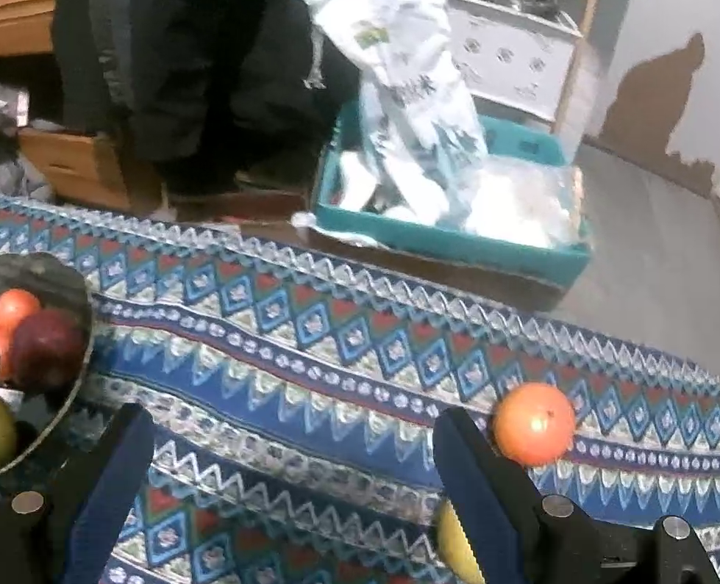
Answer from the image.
depth of point (x=137, y=139)
(Unit: cm) Just the number. 57.1
Quick one: depth of point (x=20, y=324) in cm? Just the number. 27.9
distance camera point (x=562, y=361)
(Unit: cm) Just the number. 38.3
Give me the range from the camera to point (x=269, y=132). (Unit: cm) Just the number. 64.8
What's the camera depth reading for point (x=15, y=416) in cm? Just the number. 29.0
Distance between point (x=269, y=132) and point (x=432, y=503) please
(Unit: cm) Just the number. 55.6
Quick one: depth of point (x=432, y=503) in cm? Just the number. 31.2
